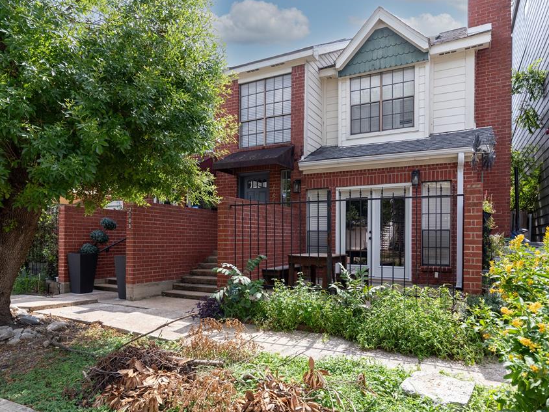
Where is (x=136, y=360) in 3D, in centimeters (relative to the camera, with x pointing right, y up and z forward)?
(-123, -138, 329)

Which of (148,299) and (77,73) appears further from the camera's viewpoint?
(148,299)

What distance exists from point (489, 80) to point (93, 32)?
25.4 ft

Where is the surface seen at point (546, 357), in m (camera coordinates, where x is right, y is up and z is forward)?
(1.19, -0.67, 1.54)

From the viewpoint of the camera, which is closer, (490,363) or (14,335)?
(490,363)

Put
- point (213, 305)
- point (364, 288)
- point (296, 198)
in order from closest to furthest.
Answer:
1. point (364, 288)
2. point (213, 305)
3. point (296, 198)

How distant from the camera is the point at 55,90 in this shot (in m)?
3.95

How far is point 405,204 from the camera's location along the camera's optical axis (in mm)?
7548

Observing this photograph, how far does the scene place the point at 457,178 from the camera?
7.18 m

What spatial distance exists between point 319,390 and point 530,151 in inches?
458

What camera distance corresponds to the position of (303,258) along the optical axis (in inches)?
237

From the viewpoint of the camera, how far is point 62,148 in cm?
381

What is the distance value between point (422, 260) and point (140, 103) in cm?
619

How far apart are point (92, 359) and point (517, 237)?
13.5 feet

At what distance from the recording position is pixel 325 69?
31.3 feet

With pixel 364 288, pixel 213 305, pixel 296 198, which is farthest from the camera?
pixel 296 198

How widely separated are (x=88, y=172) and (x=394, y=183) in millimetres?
6169

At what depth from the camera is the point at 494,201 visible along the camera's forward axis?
7568 mm

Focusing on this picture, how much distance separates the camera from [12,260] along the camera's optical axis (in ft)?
16.5

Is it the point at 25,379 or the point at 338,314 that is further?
the point at 338,314

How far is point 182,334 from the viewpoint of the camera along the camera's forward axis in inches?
190

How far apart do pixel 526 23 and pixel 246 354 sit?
14.8 m

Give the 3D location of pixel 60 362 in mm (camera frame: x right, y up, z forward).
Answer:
(-2224, -1632, 3871)
